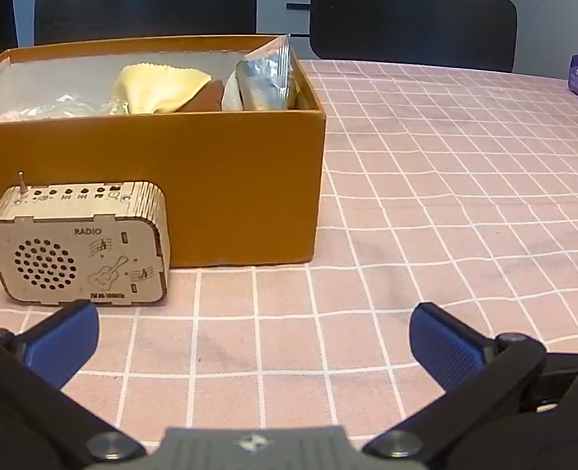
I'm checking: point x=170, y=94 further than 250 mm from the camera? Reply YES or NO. YES.
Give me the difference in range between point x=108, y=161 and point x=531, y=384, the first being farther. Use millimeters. About 200 mm.
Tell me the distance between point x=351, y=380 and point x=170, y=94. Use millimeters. About 254 mm.
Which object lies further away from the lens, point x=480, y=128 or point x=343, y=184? Point x=480, y=128.
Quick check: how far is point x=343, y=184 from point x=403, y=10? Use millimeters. About 534 mm.
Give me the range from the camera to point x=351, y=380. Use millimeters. About 270 mm.
